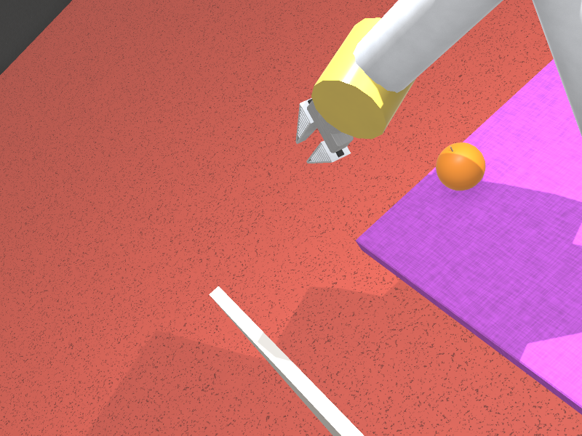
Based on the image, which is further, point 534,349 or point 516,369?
point 516,369

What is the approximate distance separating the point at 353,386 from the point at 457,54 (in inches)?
46.43

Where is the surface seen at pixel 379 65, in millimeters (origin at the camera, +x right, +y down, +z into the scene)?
(98, -170, 1009)

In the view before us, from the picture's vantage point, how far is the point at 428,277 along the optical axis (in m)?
1.389

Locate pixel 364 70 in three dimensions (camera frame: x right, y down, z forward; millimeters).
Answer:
(84, -167, 1029)

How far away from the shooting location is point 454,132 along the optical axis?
2.559 m

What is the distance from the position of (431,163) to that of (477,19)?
161.7 centimetres

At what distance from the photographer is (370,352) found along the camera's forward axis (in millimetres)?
2174

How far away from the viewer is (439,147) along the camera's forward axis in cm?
254.8

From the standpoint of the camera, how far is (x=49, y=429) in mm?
2540

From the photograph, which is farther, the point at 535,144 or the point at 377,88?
the point at 535,144

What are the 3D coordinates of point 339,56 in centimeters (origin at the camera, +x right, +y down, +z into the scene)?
(5.7, -18.9, 105.9)

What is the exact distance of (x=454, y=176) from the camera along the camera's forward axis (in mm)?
1431

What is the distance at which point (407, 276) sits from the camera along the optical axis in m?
1.410

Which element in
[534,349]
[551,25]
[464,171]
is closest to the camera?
[551,25]

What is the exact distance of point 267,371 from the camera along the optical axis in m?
2.293

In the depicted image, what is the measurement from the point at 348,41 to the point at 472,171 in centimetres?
43.5

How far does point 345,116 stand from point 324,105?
0.029 metres

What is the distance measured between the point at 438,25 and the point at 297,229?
1702 millimetres

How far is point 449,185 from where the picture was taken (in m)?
1.450

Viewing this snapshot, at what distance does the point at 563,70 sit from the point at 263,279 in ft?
5.534

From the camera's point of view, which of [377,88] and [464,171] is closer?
[377,88]

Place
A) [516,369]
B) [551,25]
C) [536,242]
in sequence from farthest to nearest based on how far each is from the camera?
[516,369] > [536,242] > [551,25]
